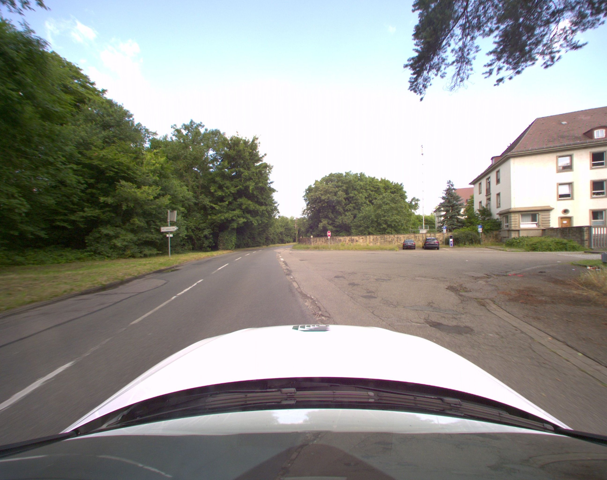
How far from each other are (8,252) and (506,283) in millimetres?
28013

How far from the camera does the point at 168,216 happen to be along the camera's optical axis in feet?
74.3

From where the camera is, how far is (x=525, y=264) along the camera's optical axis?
41.8ft

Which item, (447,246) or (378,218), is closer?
(447,246)

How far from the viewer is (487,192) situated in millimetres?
39366

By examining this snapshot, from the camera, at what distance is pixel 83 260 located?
18.5 metres

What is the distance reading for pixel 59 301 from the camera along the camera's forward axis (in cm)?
631

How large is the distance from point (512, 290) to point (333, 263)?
328 inches

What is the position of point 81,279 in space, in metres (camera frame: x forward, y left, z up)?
(8.60, 8.57, -1.53)

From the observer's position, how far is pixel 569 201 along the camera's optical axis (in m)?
28.2

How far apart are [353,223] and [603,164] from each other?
1539 inches

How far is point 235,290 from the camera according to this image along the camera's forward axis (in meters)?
6.73

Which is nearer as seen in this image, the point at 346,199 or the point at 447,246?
the point at 447,246

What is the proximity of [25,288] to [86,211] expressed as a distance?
1524cm

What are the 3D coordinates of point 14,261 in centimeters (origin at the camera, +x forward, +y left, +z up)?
(1479, 1909, -150)

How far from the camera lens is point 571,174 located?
28.1 meters

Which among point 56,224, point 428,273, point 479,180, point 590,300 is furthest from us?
point 479,180

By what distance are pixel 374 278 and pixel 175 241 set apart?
26353 mm

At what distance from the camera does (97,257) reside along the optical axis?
19.1 m

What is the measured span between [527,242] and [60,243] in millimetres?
47731

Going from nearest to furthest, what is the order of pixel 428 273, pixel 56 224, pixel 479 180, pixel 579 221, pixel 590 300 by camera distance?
pixel 590 300, pixel 428 273, pixel 56 224, pixel 579 221, pixel 479 180

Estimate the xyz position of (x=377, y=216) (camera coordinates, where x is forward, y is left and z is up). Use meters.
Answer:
(50.39, -15.53, 4.92)

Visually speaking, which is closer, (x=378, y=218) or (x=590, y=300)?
(x=590, y=300)
